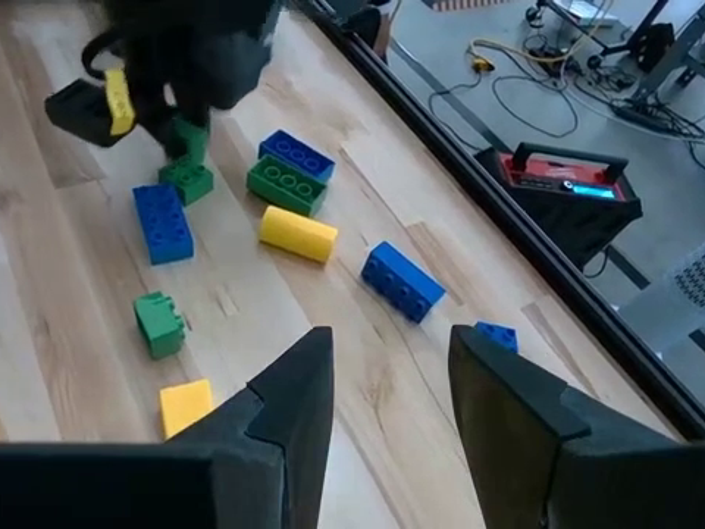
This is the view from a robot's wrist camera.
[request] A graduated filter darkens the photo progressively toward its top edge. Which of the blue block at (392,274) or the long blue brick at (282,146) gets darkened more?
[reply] the long blue brick
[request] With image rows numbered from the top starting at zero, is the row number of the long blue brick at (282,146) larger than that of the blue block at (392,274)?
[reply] no
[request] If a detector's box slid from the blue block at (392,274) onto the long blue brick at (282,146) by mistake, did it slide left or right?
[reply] left
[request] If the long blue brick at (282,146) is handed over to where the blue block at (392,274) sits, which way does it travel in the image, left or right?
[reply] right
